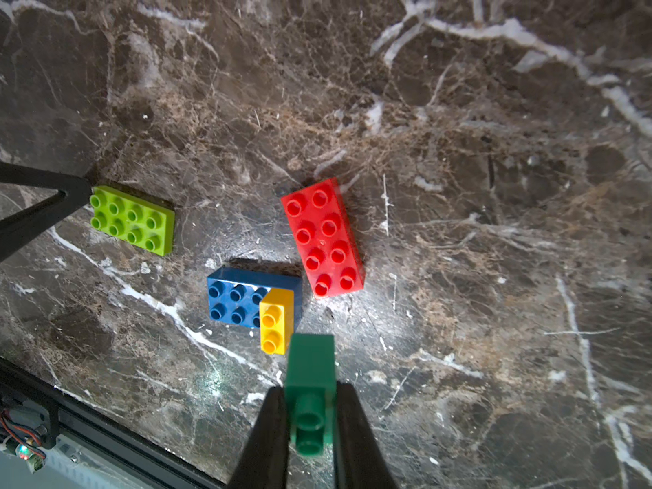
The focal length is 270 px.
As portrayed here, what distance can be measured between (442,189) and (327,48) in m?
0.098

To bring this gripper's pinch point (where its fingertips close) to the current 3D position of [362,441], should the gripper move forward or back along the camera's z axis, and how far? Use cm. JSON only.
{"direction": "back", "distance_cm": 2.5}

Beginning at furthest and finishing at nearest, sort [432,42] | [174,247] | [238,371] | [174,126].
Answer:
[238,371], [174,247], [174,126], [432,42]

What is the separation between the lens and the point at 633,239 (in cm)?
15.1

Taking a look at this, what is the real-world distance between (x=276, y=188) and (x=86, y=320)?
0.235m

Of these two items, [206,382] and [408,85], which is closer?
[408,85]

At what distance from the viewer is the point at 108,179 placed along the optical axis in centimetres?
20.2

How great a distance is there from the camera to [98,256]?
0.226 metres

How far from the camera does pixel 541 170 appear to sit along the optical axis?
0.490 ft

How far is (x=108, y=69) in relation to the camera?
0.178 meters

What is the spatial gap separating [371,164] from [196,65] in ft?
0.405

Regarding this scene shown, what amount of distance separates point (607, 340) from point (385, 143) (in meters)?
0.166

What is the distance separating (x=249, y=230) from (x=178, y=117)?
0.085 metres

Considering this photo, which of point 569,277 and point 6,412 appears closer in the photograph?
point 569,277

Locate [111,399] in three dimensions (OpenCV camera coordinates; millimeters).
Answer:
(-228, 153, 278)

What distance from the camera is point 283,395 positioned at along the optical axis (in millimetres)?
86

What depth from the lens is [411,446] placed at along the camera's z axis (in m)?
0.215

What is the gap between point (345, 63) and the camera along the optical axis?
0.499 feet

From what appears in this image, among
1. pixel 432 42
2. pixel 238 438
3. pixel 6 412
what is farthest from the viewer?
pixel 6 412

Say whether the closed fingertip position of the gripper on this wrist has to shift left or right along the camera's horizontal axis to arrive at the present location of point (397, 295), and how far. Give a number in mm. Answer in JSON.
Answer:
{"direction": "right", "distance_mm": 52}

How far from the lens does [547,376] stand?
0.589 ft

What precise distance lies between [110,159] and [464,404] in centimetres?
30.5

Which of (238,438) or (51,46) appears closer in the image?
(51,46)

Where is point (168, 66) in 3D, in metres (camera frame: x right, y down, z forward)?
(-0.102, -0.107, 0.170)

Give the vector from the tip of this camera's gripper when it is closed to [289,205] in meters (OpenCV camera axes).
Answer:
(-0.016, -0.071, 0.062)

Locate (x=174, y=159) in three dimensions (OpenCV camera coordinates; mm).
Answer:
(-107, -56, 187)

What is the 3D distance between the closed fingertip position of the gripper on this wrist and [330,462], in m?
0.190
